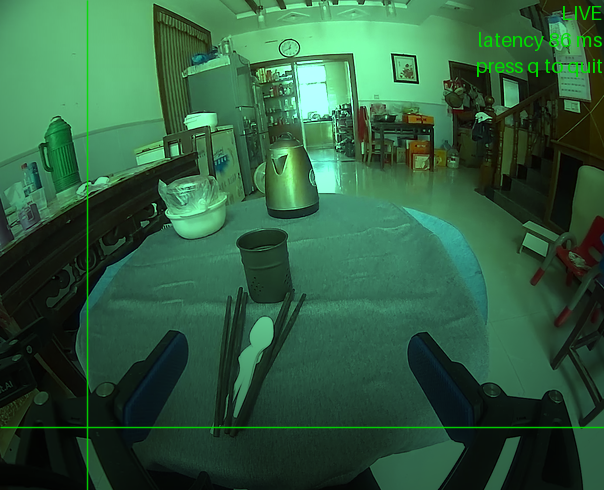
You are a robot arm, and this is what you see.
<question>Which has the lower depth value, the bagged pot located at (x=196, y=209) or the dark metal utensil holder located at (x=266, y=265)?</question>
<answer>the dark metal utensil holder</answer>
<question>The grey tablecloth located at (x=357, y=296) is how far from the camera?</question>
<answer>approx. 395 mm</answer>
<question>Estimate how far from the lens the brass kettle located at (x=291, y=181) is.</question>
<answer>approx. 661 mm</answer>
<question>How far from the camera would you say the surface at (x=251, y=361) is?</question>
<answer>approx. 298 mm</answer>
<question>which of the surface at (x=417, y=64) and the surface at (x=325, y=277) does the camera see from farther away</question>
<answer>the surface at (x=417, y=64)</answer>
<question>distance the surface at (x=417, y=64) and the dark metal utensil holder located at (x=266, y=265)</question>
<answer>approx. 4671 mm</answer>
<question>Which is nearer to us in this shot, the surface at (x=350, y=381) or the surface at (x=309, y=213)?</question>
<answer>the surface at (x=350, y=381)</answer>
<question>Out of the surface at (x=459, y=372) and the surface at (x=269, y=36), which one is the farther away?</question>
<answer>the surface at (x=269, y=36)</answer>
